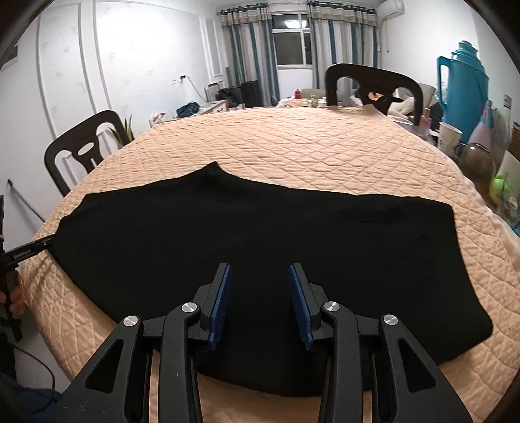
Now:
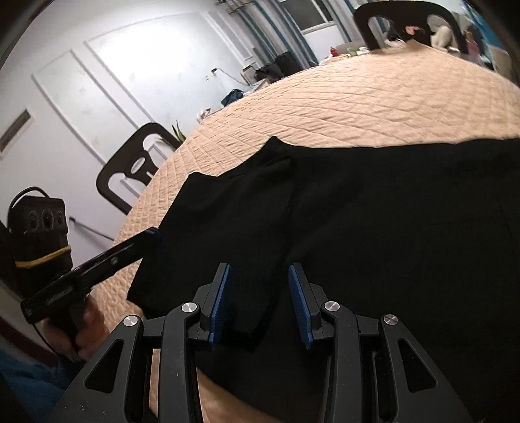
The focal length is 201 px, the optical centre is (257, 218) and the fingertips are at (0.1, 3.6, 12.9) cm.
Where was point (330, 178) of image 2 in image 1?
[248, 203]
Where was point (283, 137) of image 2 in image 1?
[222, 163]
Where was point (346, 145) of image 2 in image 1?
[268, 182]
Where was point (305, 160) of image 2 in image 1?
[234, 186]
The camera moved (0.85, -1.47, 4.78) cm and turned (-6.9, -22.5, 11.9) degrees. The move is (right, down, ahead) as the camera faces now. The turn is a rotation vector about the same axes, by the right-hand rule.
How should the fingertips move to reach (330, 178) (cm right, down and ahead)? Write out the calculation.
In image 1: (248, 203)
Lens distortion: small
Without the rotation = (248, 203) rotated by (6.9, 22.5, -11.9) degrees = (324, 170)
Disparity in y = 170 - 178 = -8 px, too small to triangulate
Depth ≈ 15.2 cm
Right of the camera ≈ 5.9 cm
Down from the camera ≈ -3.2 cm
From the fingertips = (right, down, depth) - fingertips = (5.9, -3.2, 15.2) - (0.1, 3.6, 12.9) = (5.8, -6.8, 2.3) cm
Between the fingers? no
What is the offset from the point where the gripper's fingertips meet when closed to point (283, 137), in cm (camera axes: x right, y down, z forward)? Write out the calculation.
In image 1: (222, 163)
Lens distortion: small
Without the rotation = (222, 163) rotated by (6.9, 22.5, -11.9) degrees = (288, 136)
Disparity in x = 288 - 283 = 5 px, too small to triangulate
Depth ≈ 26.0 cm
Right of the camera ≈ 3.5 cm
Down from the camera ≈ -11.2 cm
From the fingertips = (right, down, depth) - fingertips = (3.5, -11.2, 26.0) - (0.1, 3.6, 12.9) = (3.4, -14.8, 13.1) cm
Between the fingers? no
